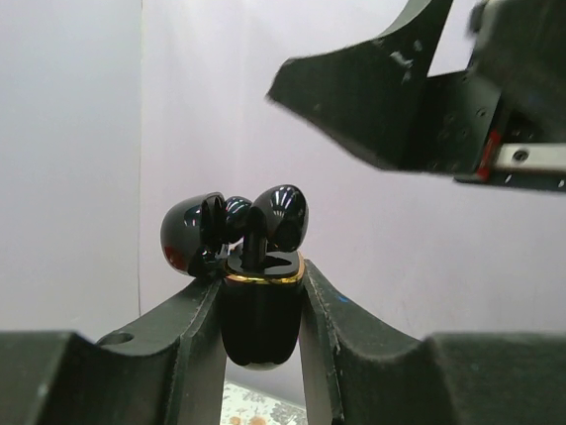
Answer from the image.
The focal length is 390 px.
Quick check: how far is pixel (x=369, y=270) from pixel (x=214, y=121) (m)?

0.403 m

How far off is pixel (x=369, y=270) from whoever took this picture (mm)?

676 mm

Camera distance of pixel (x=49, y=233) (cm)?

67.6 cm

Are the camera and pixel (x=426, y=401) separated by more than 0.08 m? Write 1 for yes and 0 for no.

0

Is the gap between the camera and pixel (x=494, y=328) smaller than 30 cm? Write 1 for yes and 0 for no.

0

